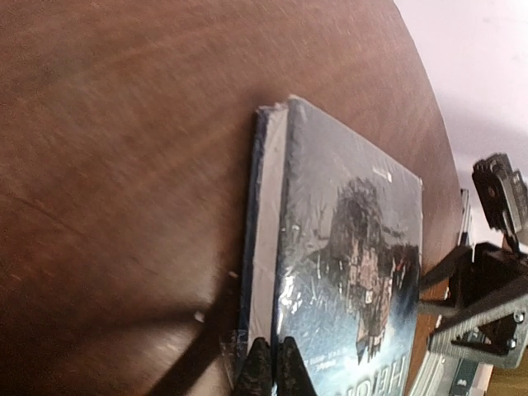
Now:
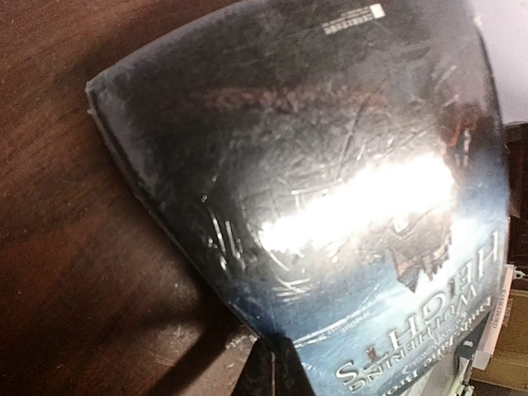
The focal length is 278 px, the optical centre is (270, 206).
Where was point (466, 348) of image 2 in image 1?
[460, 387]
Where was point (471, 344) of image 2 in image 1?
[463, 382]
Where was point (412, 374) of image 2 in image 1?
out of view
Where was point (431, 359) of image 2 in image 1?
out of view
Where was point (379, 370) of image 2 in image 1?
out of view
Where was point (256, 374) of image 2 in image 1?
on the gripper
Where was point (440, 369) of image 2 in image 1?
out of view
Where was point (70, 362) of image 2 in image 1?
on the gripper
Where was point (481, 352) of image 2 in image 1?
[473, 388]
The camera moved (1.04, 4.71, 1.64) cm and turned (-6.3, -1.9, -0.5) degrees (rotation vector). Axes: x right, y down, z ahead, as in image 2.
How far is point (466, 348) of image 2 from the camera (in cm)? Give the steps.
Same point in image 1: (460, 387)
Lens distortion: too large to triangulate
Depth ≈ 40.3 cm
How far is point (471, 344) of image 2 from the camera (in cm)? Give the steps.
Same point in image 1: (463, 382)
Lens distortion: too large to triangulate
Depth ≈ 40.3 cm
